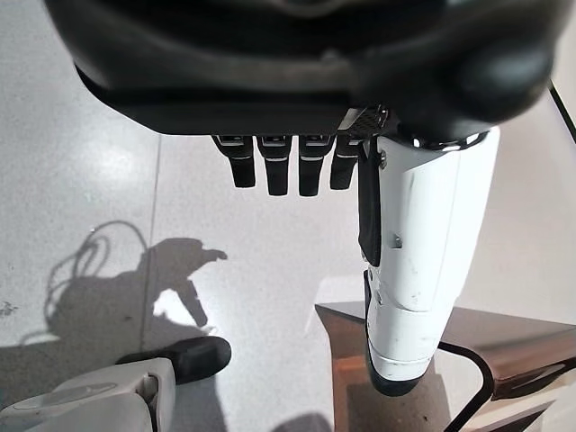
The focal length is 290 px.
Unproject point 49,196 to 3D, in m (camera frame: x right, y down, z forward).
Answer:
(-0.397, -0.024, 0.471)

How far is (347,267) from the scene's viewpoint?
0.62 m

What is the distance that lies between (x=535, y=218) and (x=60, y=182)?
3.876 feet

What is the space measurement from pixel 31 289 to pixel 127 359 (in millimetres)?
172

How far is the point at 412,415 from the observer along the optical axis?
55.0 cm

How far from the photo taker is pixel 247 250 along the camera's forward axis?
0.56 m

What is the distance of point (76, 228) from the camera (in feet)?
1.54

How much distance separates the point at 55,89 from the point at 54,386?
0.49 m

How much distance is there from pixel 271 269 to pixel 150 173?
0.29 metres

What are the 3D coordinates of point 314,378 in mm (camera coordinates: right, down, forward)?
(32, 292, 512)

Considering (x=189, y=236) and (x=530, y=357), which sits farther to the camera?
(x=189, y=236)

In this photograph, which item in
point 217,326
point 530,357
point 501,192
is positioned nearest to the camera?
point 530,357

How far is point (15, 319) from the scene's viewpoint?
40.8cm

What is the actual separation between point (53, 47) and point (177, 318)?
55.6 cm

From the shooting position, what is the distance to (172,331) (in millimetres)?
467

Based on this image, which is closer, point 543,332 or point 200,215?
point 543,332

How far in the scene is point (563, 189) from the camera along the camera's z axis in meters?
0.99

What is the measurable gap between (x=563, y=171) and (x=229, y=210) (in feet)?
3.87

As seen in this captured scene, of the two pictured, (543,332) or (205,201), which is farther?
(205,201)

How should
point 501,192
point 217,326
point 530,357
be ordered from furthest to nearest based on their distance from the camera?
1. point 501,192
2. point 217,326
3. point 530,357

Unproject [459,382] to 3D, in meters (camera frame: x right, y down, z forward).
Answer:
(0.342, 0.357, 0.611)

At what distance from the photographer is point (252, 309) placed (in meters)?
0.52

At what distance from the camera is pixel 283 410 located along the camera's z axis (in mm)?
478
